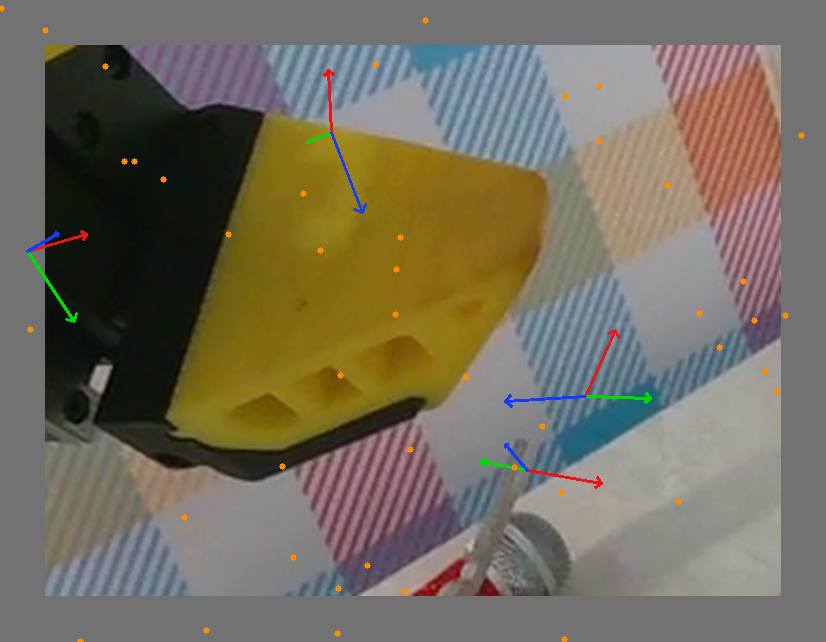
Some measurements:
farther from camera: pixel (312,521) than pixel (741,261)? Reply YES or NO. NO
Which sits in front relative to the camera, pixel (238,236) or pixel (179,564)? Pixel (238,236)
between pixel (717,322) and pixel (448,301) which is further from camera Pixel (717,322)
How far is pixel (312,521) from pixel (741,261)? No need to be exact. Roughly 37 cm
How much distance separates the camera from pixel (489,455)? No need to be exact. Roughly 72 cm
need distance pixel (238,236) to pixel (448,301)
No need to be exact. Roughly 4 cm
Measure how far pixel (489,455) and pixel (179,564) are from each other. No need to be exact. Roughly 21 cm
